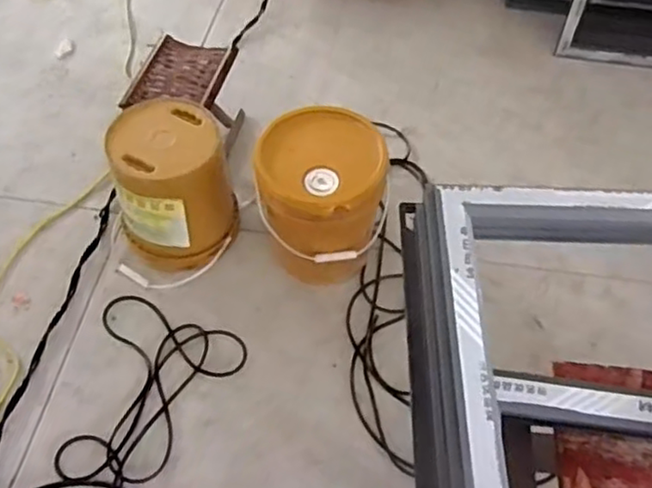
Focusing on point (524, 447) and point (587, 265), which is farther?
point (587, 265)

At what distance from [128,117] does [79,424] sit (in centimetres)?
73.7

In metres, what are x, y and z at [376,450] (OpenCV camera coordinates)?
(0.113, 0.464, 1.493)

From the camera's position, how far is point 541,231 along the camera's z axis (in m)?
0.790

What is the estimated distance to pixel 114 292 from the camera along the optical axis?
1.729 meters

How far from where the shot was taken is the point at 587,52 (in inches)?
91.90

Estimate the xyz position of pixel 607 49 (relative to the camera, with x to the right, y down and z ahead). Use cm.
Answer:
(98.5, -68.1, 232.9)

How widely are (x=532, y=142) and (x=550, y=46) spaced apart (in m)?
0.479

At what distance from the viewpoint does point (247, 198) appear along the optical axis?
197.8 centimetres

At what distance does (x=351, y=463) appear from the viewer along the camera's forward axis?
1476mm

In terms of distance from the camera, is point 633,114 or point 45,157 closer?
point 45,157

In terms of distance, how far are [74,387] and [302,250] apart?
2.050 ft

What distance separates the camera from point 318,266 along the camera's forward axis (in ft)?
5.779

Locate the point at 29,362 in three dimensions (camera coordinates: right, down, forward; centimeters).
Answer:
(-71.3, 28.7, 160.2)

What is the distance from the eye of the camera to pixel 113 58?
231.1cm

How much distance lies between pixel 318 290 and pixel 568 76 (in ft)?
4.151

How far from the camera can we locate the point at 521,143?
2.073 m

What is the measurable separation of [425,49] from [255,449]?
1497mm

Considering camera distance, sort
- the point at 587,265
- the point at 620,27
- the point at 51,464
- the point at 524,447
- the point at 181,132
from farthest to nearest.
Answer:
the point at 620,27 → the point at 587,265 → the point at 181,132 → the point at 51,464 → the point at 524,447

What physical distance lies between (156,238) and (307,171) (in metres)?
0.421

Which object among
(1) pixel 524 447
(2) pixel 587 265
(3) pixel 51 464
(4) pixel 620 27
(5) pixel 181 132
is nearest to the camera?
(1) pixel 524 447

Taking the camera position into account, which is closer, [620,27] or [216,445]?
[216,445]

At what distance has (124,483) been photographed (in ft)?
4.699
